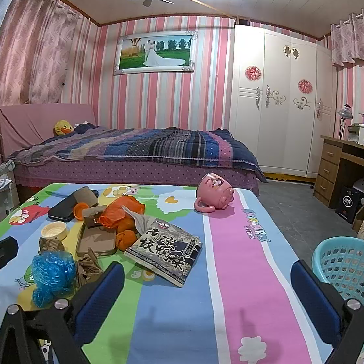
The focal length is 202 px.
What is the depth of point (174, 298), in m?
0.24
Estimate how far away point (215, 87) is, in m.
2.76
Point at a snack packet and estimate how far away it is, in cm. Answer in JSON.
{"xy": [165, 253], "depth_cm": 29.2}
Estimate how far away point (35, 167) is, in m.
1.17
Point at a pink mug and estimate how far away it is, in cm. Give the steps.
Location: (215, 192)
Edges: (204, 213), (223, 179)
Apparent size = √((223 - 204)² + (213 - 179)²) = 39 px
Real size ≈ 9.4 cm
Distance = focal length × real size / apparent size = 202 × 9.4 / 39 = 48.7 cm
